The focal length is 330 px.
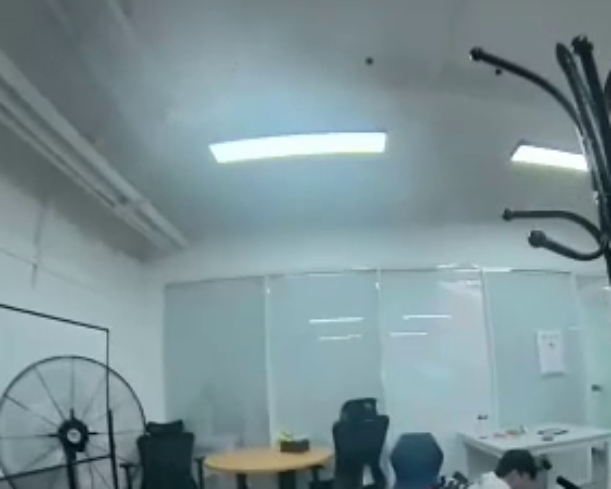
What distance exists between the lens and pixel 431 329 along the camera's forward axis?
2784 mm

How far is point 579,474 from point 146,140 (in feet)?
17.443

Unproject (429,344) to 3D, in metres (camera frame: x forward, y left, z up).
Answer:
(2.728, -1.114, -0.863)

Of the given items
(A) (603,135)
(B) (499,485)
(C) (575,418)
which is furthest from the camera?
(C) (575,418)

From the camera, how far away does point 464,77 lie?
258.4 centimetres

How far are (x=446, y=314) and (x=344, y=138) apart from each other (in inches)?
69.73

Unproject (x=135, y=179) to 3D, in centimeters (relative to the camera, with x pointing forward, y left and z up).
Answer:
(306.1, 151.9, 64.8)

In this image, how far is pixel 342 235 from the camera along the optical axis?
325.8 cm

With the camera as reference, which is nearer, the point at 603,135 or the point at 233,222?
the point at 603,135

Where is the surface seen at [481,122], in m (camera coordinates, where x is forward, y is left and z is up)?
(2.849, -1.518, 1.208)

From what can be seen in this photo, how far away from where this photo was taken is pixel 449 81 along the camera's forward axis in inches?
104.01

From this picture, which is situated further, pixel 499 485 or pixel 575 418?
pixel 575 418

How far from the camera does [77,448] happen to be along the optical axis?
1.293 meters

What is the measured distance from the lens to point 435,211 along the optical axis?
10.608ft

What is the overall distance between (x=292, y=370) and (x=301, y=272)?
0.923m

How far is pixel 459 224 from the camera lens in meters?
3.190

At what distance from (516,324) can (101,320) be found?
3724 millimetres

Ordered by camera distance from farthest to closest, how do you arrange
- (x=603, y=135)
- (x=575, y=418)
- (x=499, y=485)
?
1. (x=575, y=418)
2. (x=499, y=485)
3. (x=603, y=135)

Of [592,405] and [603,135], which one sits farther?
[592,405]

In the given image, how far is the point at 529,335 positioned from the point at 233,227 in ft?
10.237

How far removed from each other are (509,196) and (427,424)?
2.485 metres

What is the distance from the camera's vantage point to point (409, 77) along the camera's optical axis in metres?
2.686

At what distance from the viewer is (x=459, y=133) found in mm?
2968
